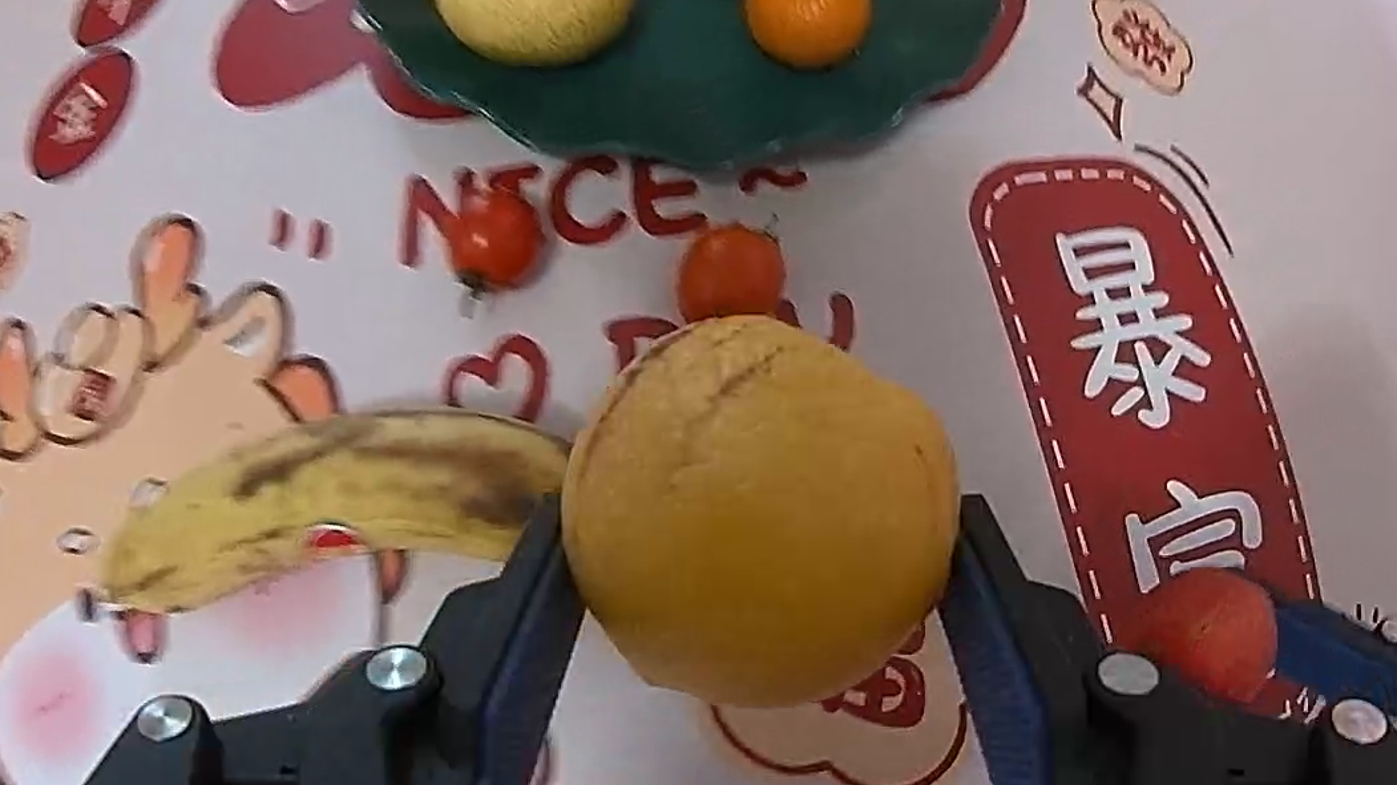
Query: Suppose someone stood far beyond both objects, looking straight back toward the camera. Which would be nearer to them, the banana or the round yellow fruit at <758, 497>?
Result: the banana
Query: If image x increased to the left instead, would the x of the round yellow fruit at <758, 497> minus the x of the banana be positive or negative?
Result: negative
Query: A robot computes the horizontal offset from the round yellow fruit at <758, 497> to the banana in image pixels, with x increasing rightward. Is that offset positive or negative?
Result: negative
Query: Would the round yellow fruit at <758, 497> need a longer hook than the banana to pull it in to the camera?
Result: no
